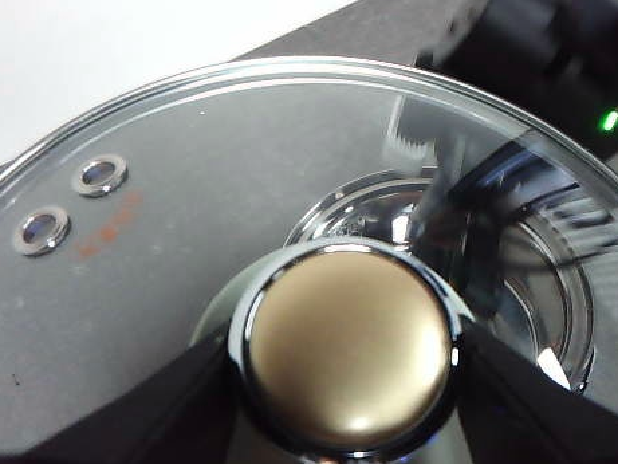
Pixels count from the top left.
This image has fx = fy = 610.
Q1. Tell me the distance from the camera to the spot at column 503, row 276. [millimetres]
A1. 207 mm

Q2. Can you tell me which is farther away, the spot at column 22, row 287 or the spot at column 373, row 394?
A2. the spot at column 22, row 287

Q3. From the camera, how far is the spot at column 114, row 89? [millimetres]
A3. 769 mm

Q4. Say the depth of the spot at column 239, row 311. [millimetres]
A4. 112 mm

